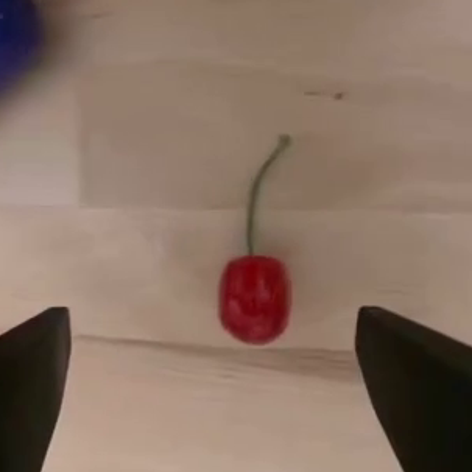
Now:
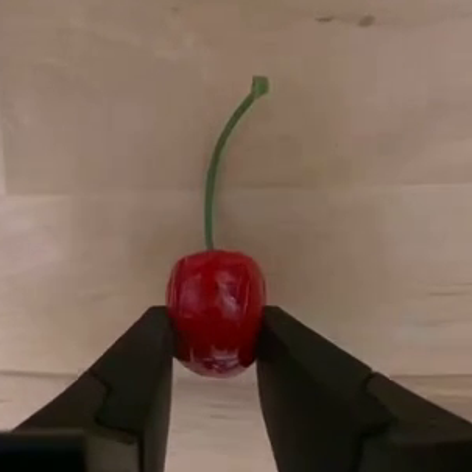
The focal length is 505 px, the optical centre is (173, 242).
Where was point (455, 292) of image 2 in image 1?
[407, 293]
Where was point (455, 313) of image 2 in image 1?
[407, 309]
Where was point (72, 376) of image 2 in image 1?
[127, 340]
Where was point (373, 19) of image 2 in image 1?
[351, 93]
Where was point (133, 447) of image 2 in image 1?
on the gripper
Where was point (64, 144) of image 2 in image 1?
[127, 172]
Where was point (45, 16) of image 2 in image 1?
[118, 81]
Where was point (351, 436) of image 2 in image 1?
on the gripper
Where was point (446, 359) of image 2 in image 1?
hidden
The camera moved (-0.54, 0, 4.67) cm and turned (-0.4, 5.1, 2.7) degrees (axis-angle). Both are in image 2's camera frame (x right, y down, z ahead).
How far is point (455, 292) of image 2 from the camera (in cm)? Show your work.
In image 1: (407, 293)
Lens distortion: small
Corrected for the turn = (407, 293) rotated by (0.4, -5.1, -2.7) degrees = (356, 278)
Parallax in x = 356 - 455 = -99 px
Pixels from centre = 356 - 173 = 183 px
Depth = (focal length × move right - pixels from centre × move ahead) / parallax = (505 × (-0.54) - 183 × 4.67) / (-99) = (-272.7 - 854.61) / (-99) = -1127.31 / (-99) = 11.4 cm
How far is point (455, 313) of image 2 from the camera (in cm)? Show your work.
In image 1: (407, 309)
Lens distortion: small
Corrected for the turn = (407, 309) rotated by (0.4, -5.1, -2.7) degrees = (357, 293)
Parallax in x = 357 - 455 = -98 px
Pixels from centre = 357 - 173 = 184 px
Depth = (focal length × move right - pixels from centre × move ahead) / parallax = (505 × (-0.54) - 184 × 4.67) / (-98) = (-272.7 - 859.28) / (-98) = -1131.98 / (-98) = 11.6 cm
